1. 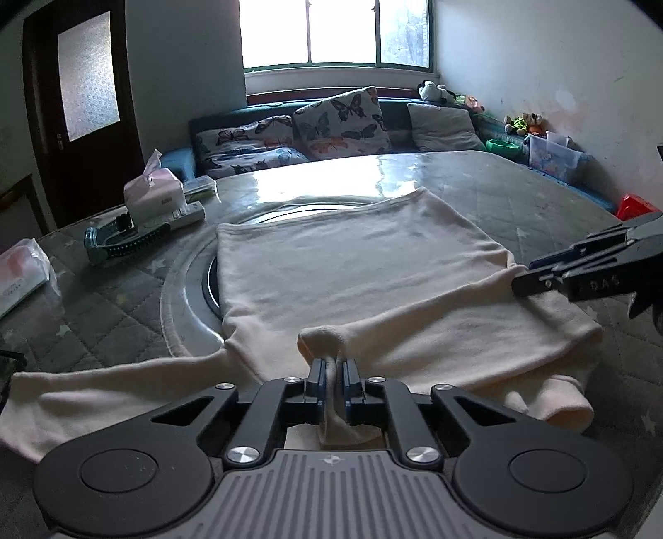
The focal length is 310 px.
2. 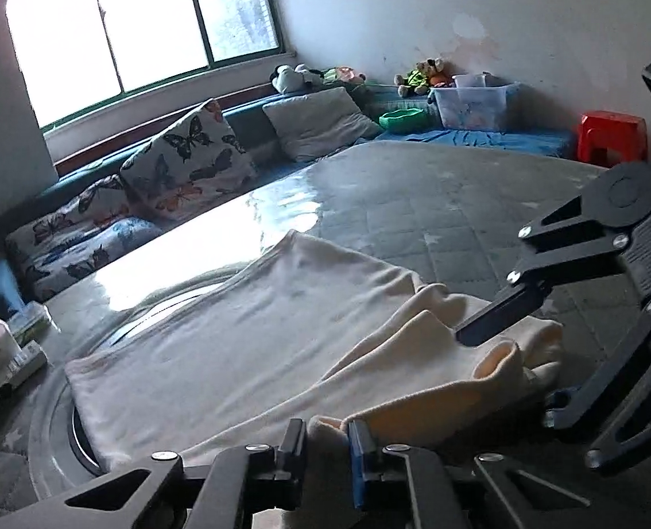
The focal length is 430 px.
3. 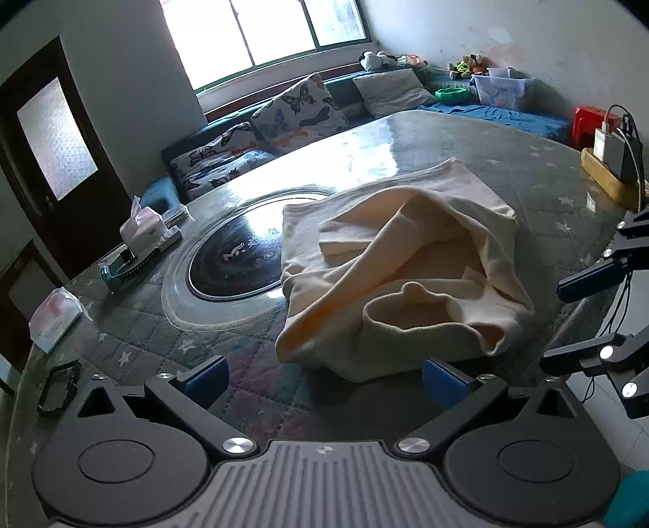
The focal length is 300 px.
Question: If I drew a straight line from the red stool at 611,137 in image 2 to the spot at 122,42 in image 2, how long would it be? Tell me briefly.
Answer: Best guess: 296.4 centimeters.

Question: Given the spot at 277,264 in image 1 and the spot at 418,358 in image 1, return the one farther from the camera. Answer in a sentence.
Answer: The spot at 277,264 in image 1 is farther.

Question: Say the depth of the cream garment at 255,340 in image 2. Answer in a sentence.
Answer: The depth is 33.5 centimeters.

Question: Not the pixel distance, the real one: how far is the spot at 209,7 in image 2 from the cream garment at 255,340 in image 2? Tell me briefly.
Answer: About 332.7 centimeters.

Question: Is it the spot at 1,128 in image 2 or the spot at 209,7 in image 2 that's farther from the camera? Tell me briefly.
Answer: Probably the spot at 209,7 in image 2.

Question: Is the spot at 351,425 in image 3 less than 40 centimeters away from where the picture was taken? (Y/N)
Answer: Y

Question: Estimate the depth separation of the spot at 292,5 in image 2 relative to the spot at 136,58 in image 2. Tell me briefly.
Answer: Around 41.0 centimeters deeper.

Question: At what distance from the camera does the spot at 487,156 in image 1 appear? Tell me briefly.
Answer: Estimated at 66.9 centimeters.

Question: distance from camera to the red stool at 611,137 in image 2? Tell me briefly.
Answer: About 152.4 centimeters.

